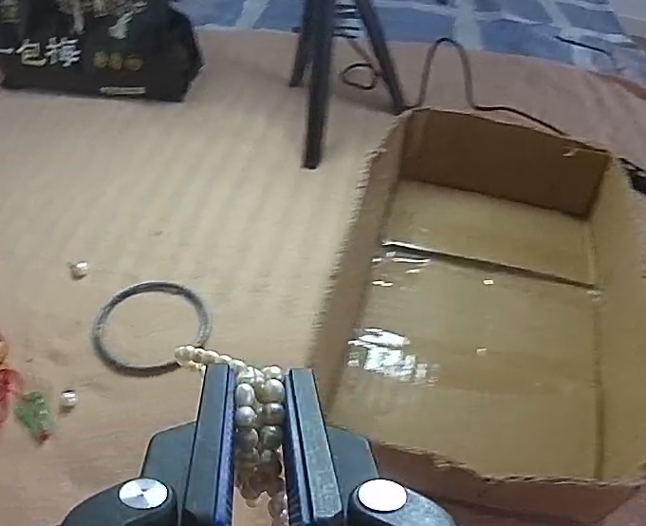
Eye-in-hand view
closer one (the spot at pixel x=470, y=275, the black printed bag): spot at pixel x=470, y=275
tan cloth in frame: 1
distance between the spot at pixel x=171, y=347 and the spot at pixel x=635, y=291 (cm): 27.9
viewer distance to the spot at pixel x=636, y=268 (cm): 31.9
